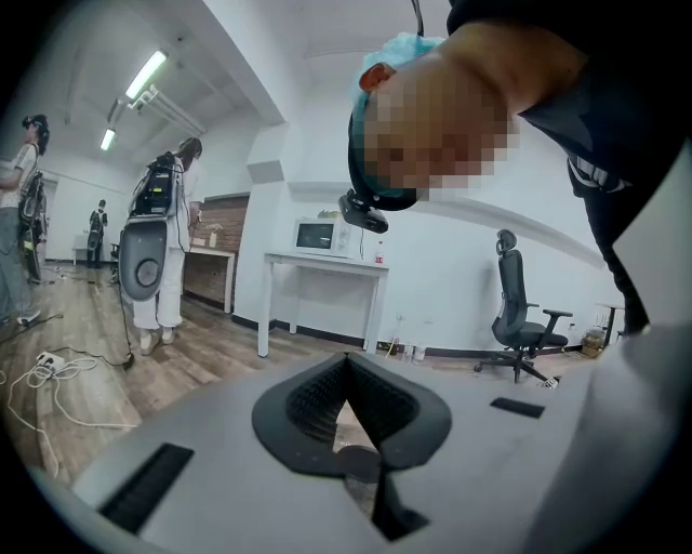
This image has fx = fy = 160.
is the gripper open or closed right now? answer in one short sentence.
the gripper looks open, with a gap between its jaws.
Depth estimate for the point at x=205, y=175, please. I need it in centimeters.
roughly 177 centimeters
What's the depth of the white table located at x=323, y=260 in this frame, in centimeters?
roughly 94 centimeters
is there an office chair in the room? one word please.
yes
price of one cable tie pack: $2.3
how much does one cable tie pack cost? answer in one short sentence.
one cable tie pack costs $2.3.
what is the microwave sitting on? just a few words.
on a white table
